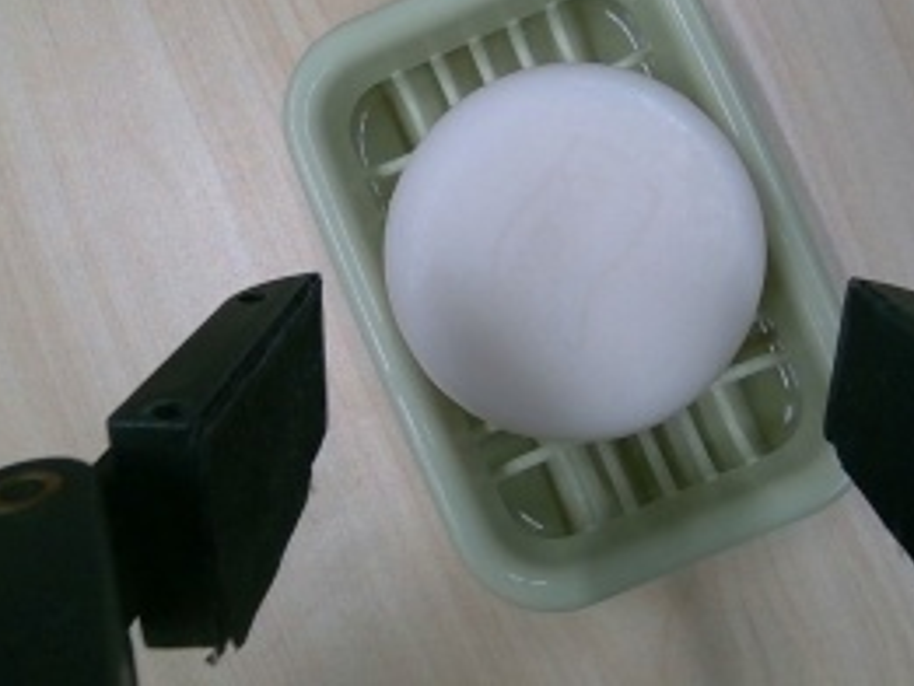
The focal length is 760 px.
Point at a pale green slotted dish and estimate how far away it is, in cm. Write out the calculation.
Location: (572, 519)
Edge pixels: (372, 354), (784, 178)
Span in pixels = √((784 − 372)² + (354 − 178)²) = 448 px
Actual span ≈ 8.6 cm
Distance = focal length × actual span ÷ span in pixels = 760 × 8.6 ÷ 448 = 14.6 cm
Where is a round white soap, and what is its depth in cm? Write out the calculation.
Location: (579, 246)
Edge pixels: (386, 253), (761, 253)
Span in pixels = 761 − 386 = 375 px
Actual span ≈ 6.3 cm
Distance = focal length × actual span ÷ span in pixels = 760 × 6.3 ÷ 375 = 12.8 cm
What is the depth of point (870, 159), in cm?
17.5
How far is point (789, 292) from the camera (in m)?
0.15
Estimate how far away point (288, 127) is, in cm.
15.0
